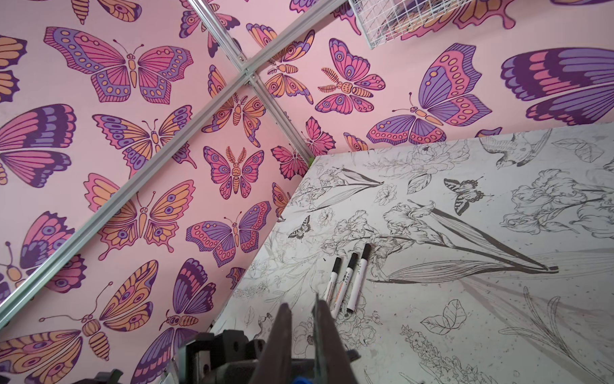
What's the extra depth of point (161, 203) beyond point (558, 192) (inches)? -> ~9.6 inches
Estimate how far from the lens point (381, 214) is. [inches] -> ~21.6 inches
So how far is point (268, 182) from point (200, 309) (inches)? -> ~17.2 inches
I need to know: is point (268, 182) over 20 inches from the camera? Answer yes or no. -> yes
